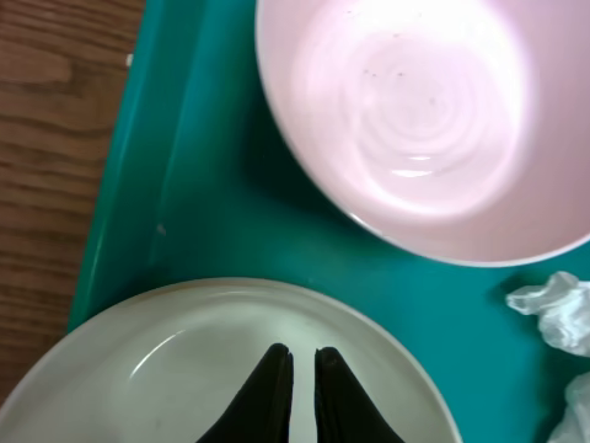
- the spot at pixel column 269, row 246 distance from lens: 14 centimetres.
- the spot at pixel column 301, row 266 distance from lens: 14 centimetres.
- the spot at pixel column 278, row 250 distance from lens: 14 centimetres.
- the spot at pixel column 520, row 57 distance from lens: 14 centimetres.
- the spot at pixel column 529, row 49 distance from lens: 14 centimetres.
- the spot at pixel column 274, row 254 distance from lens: 14 centimetres.
